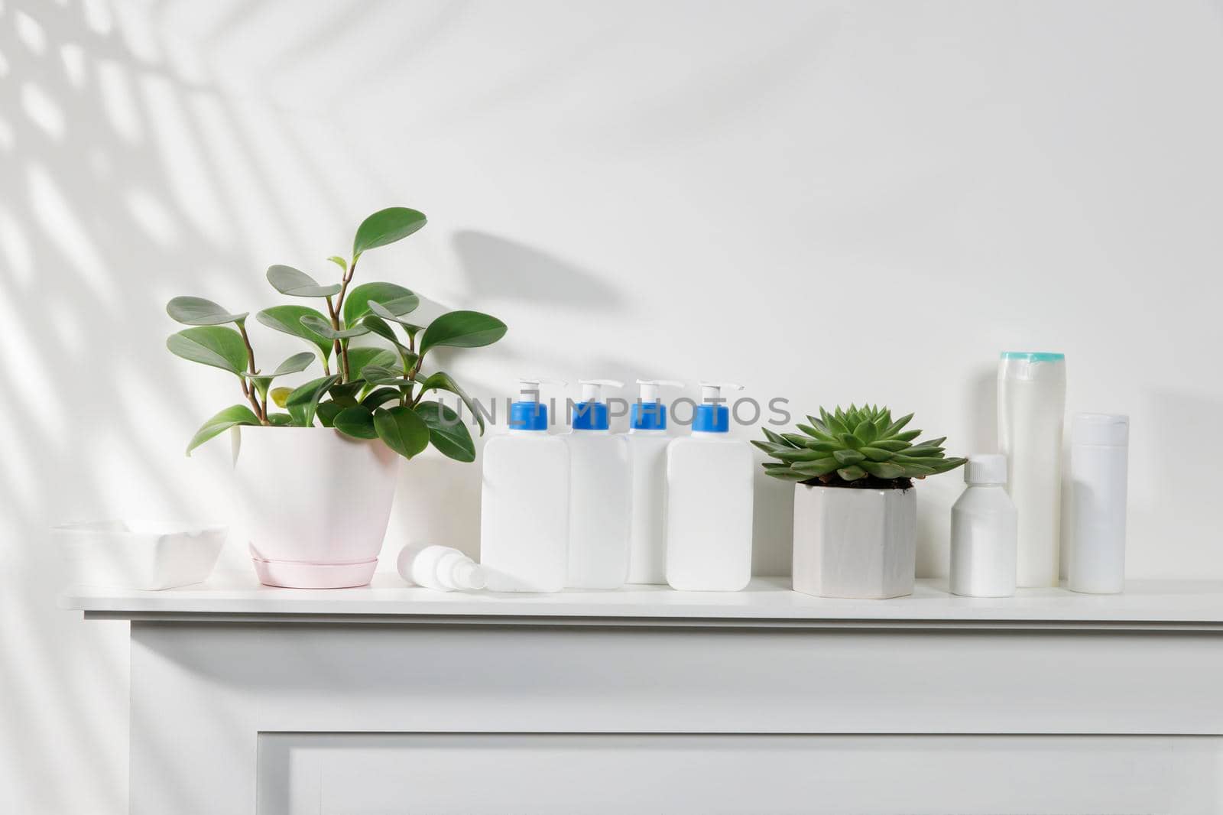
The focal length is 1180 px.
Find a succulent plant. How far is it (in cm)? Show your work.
Location: (855, 452)
Edges: (752, 442), (963, 459)
Size in pixels = sqrt((963 - 752)^2 + (459 - 442)^2) = 212 px
Real size: about 16.7 cm
Depth = focal length * real size / size in pixels = 1180 * 16.7 / 212 = 93.0 cm
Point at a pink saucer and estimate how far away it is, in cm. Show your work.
Location: (315, 574)
Edges: (254, 573), (373, 574)
Size in pixels = sqrt((373 - 254)^2 + (574 - 573)^2) = 119 px
Real size: about 9.2 cm
Depth = focal length * real size / size in pixels = 1180 * 9.2 / 119 = 91.2 cm
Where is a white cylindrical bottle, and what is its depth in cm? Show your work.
Location: (1033, 454)
Edges: (1025, 352), (1039, 584)
Size in pixels = sqrt((1039 - 1025)^2 + (584 - 352)^2) = 232 px
Real size: about 19.7 cm
Depth = focal length * real size / size in pixels = 1180 * 19.7 / 232 = 100.2 cm
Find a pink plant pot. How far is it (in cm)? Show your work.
Location: (313, 504)
Edges: (263, 427), (364, 584)
Size in pixels = sqrt((364 - 263)^2 + (584 - 427)^2) = 187 px
Real size: about 14.4 cm
Depth = focal length * real size / size in pixels = 1180 * 14.4 / 187 = 90.9 cm
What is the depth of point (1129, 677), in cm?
91.3
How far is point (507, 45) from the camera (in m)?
1.04
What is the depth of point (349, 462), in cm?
90.8
